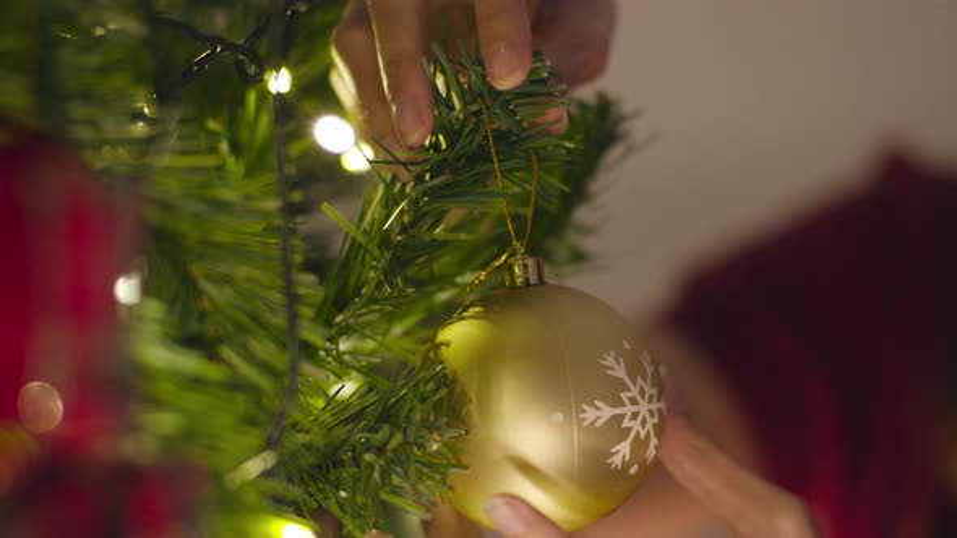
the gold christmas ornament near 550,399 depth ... 11.3 inches
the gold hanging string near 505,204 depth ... 11.9 inches
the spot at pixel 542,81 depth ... 12.0 inches
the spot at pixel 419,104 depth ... 11.4 inches
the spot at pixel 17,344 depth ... 7.3 inches
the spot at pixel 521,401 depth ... 11.3 inches
